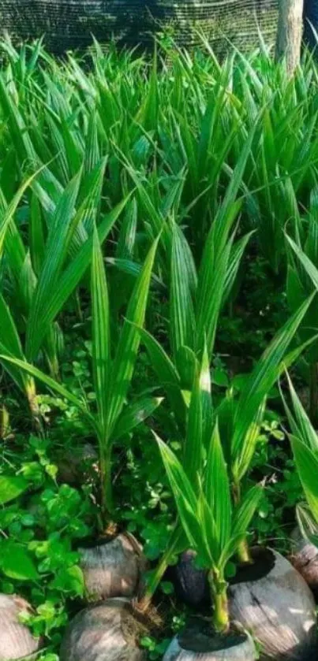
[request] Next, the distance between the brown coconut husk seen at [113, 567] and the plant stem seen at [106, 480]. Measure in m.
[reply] 0.21 m.
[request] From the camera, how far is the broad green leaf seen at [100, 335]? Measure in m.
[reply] 3.46 m.
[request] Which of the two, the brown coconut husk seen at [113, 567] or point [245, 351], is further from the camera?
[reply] Point [245, 351].
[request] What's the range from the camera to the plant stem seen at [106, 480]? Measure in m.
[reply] 3.55 m.
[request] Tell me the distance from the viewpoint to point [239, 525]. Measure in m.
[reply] 3.21 m.
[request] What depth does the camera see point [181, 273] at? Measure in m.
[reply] 3.59 m.
